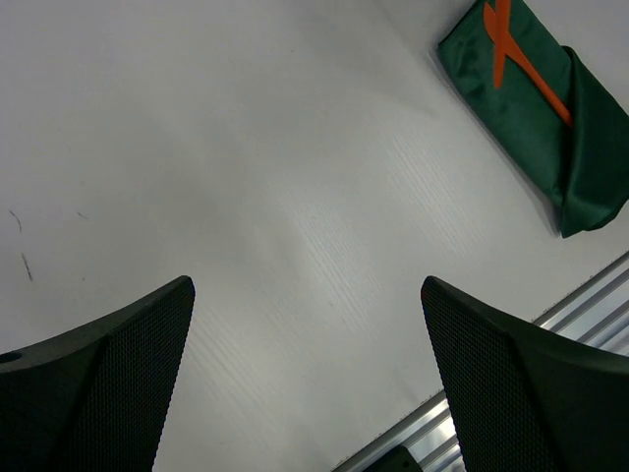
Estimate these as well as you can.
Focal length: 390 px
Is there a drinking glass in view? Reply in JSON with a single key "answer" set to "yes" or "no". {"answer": "no"}
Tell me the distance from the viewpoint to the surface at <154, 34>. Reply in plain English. Estimated at 33.3 cm.
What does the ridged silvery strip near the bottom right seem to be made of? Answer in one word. Metal
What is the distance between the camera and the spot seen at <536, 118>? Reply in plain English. The spot seen at <536, 118> sits about 37.4 cm away.
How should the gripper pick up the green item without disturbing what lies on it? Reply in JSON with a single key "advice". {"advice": "Take the orange utensils off first, then pinch a fold or edge of the green cloth and lift it gently."}
